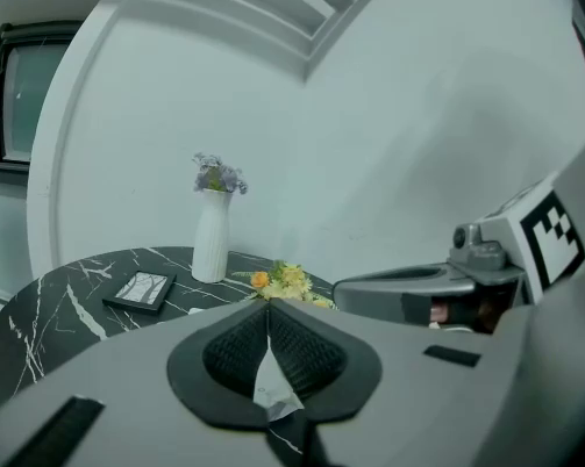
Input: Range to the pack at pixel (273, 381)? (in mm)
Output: 167
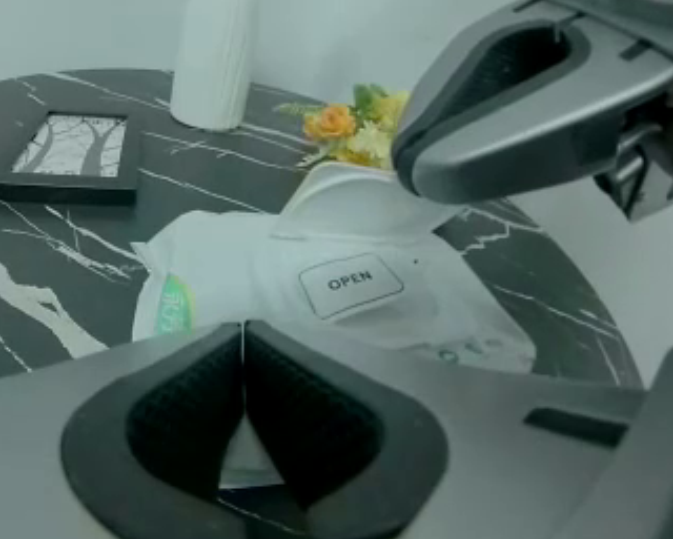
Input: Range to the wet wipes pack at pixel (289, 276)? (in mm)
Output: 141
